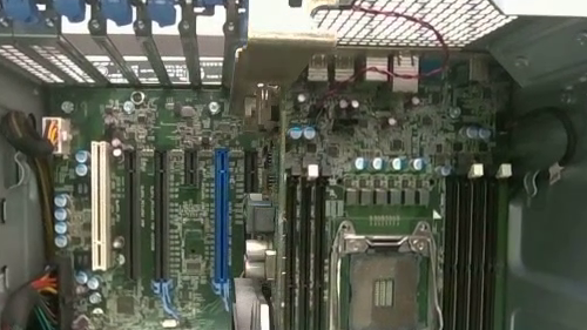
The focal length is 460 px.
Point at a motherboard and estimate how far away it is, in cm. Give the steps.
Position in the image: (346, 196)
Edge pixels: (54, 229), (502, 240)
Apparent size = sqrt((502 - 54)**2 + (240 - 229)**2) = 448 px
Real size ~ 31.6 cm
Distance from the camera = focal length * real size / apparent size = 460 * 31.6 / 448 = 32.4 cm
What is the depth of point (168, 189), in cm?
31.9
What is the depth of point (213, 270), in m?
0.323
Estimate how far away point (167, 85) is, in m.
0.312
